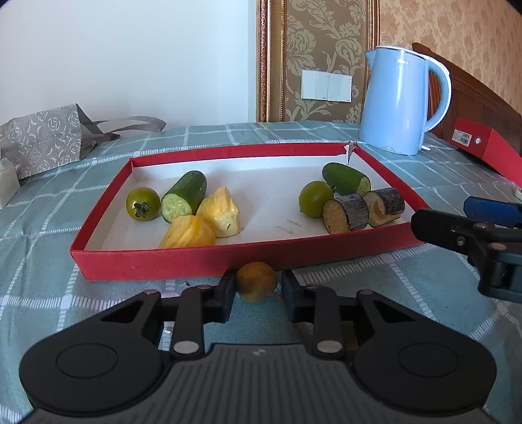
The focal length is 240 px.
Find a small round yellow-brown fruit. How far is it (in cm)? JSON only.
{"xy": [257, 284], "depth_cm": 13.9}
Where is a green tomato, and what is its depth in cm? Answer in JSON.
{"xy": [143, 204], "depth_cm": 20.6}
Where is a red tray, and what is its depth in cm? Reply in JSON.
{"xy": [196, 261], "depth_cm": 15.6}
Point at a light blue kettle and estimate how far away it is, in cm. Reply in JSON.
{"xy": [400, 101], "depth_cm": 39.8}
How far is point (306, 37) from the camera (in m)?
0.541
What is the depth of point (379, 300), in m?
0.083
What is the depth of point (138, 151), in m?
0.386
